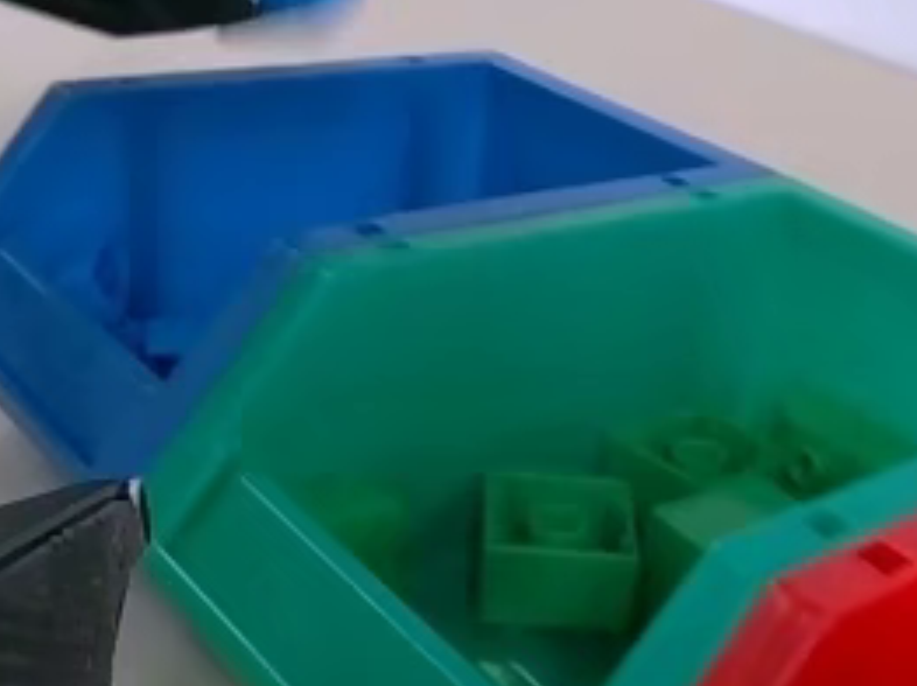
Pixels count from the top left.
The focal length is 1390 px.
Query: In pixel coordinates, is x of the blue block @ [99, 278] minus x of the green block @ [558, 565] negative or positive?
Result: negative
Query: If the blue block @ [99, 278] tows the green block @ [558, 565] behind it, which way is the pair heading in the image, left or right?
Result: left
